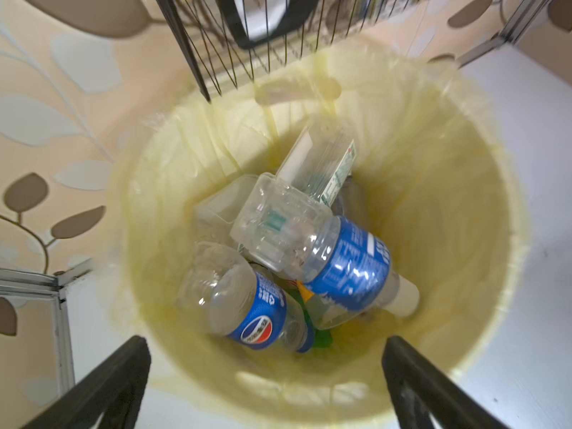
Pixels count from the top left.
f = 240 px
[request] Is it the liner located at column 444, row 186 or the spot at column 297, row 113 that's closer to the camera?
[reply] the liner located at column 444, row 186
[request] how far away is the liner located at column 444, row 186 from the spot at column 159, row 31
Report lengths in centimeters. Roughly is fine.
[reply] around 33 cm
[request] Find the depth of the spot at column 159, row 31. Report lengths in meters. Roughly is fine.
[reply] around 0.26 m
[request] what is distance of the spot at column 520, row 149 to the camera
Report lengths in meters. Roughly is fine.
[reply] around 0.51 m
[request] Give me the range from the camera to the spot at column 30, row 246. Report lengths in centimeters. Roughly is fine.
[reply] around 40 cm
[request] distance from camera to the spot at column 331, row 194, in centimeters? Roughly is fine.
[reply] around 26 cm
